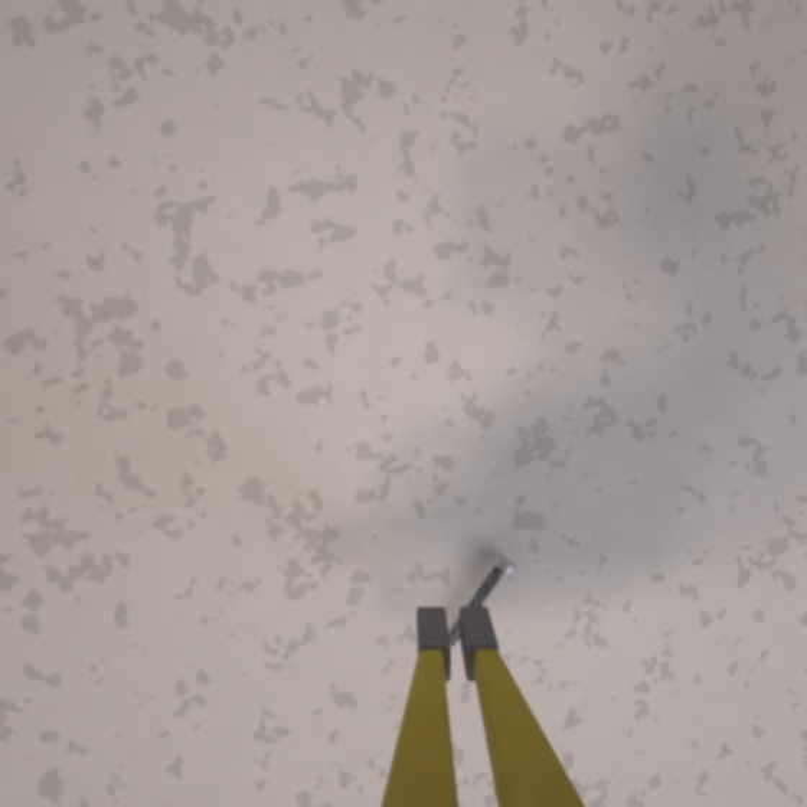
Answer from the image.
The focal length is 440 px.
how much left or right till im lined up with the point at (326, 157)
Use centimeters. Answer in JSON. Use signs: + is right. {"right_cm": -3.6}
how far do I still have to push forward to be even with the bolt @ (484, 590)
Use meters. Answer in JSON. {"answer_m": 0.020}
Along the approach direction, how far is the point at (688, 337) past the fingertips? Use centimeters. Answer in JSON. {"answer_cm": 4.0}
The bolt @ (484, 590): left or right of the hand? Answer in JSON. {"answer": "right"}
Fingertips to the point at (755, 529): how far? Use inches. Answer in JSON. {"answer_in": 4.4}
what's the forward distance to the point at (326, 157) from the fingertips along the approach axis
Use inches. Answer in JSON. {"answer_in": 1.3}
